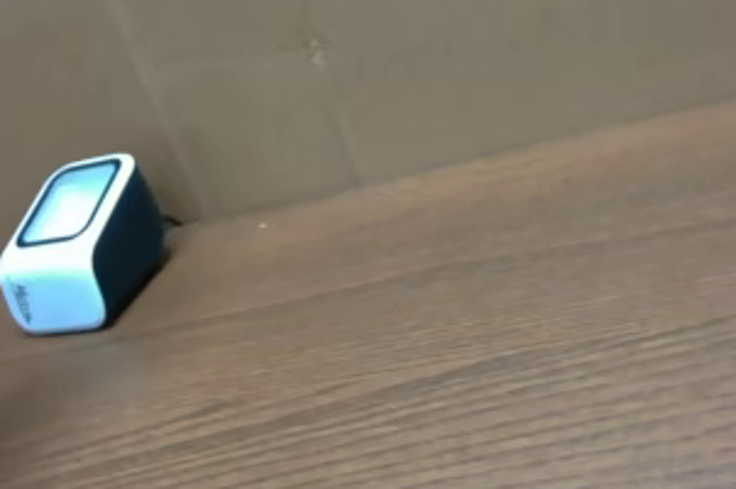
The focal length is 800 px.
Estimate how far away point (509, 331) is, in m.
0.427
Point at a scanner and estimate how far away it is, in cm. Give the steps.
Location: (81, 240)
Edges: (0, 288), (158, 209)
Size in pixels = sqrt((158 - 0)^2 + (288 - 209)^2) = 177 px
True size: about 12.8 cm
Distance = focal length * true size / size in pixels = 800 * 12.8 / 177 = 57.9 cm
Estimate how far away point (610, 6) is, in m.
0.574
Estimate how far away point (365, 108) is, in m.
0.638
